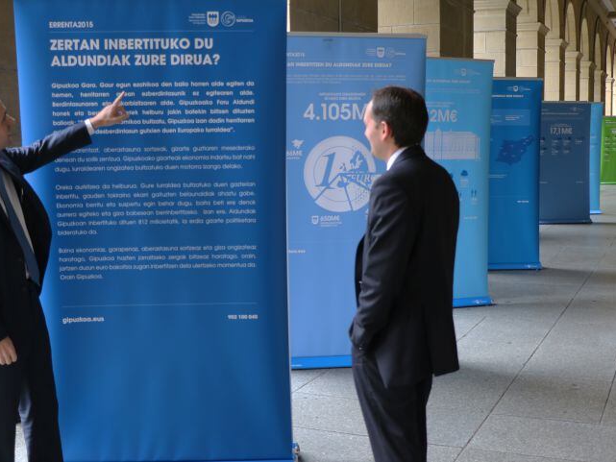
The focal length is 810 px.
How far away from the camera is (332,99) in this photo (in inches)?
215

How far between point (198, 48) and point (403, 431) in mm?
1855

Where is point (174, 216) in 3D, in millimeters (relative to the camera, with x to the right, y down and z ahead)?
(-596, -64, 3611)

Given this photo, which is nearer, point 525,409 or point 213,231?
point 213,231

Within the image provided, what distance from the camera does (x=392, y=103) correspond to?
8.68ft

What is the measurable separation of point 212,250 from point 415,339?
129 cm

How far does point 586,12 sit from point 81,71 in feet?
86.3

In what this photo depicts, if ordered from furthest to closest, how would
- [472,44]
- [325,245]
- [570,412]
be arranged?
[472,44]
[325,245]
[570,412]

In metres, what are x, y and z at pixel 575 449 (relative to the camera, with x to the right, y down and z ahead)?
(1.34, 1.10, 4.14)

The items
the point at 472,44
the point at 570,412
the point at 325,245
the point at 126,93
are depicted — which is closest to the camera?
the point at 126,93

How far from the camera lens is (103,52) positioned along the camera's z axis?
3.53m

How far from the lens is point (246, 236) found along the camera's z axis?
11.9 feet

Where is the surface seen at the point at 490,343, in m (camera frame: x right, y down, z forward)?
(1.42, 0.88, 6.39)

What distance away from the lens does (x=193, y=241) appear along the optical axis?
11.9ft

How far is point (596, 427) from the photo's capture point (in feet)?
14.7

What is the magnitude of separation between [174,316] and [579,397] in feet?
8.93

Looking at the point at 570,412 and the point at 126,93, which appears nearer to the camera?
the point at 126,93

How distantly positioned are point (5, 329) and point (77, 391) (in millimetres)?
778

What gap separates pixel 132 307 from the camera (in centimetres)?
366

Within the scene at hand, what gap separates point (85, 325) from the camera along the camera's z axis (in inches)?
144

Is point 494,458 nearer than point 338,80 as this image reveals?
Yes

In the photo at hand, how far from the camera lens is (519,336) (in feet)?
21.7

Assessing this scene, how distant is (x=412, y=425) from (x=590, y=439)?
6.27ft
